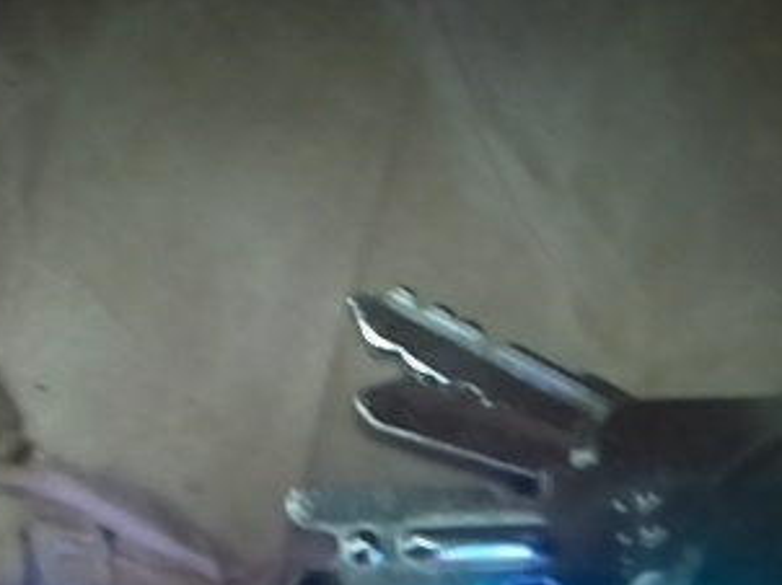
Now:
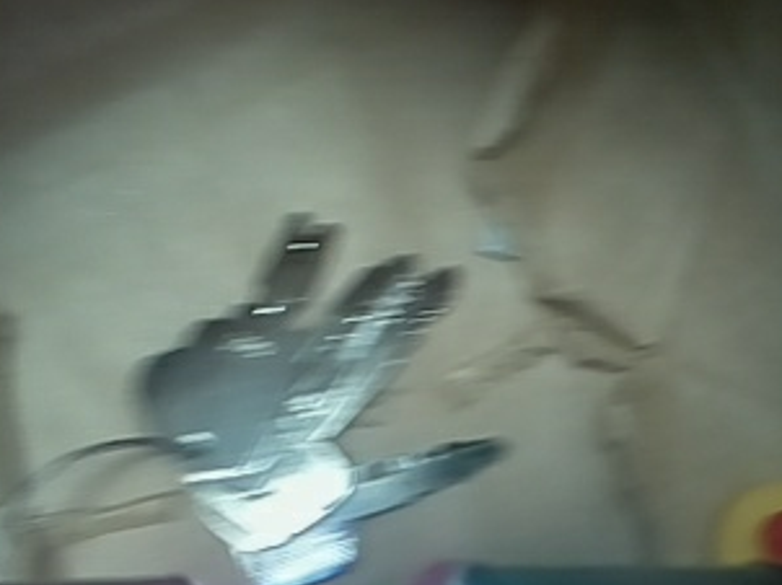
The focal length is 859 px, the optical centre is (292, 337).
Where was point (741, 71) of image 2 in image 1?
out of view
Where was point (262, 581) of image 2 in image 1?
out of view
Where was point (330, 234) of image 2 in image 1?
out of view
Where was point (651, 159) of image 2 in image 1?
[240, 155]
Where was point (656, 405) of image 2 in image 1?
out of view
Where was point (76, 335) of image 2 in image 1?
out of view
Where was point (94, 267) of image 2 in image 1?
out of view
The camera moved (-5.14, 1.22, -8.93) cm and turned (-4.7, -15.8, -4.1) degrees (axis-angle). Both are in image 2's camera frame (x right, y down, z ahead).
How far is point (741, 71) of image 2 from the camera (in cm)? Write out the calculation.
Match in image 1: out of view, so can't triangulate
Estimated depth ≈ 16.0 cm
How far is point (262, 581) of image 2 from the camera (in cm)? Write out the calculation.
Match in image 1: out of view, so can't triangulate
Estimated depth ≈ 15.7 cm
